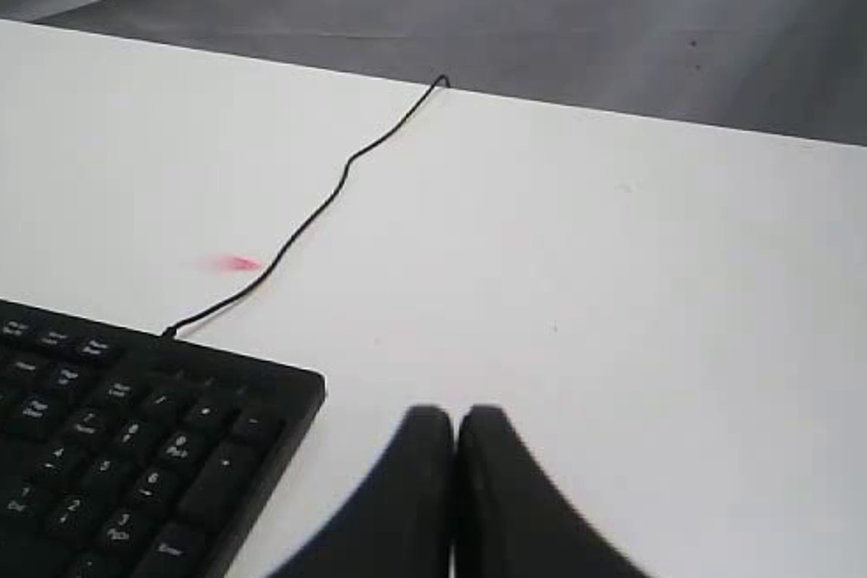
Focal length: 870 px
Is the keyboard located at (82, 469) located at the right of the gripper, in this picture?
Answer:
no
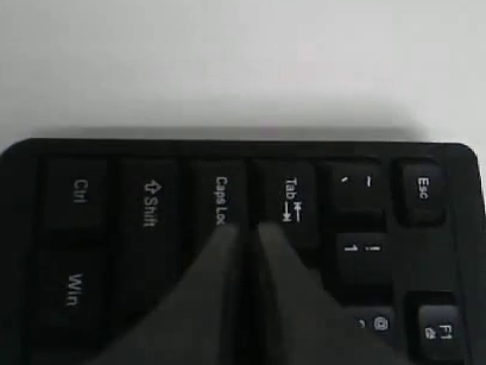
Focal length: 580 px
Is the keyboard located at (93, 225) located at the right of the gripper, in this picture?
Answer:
no
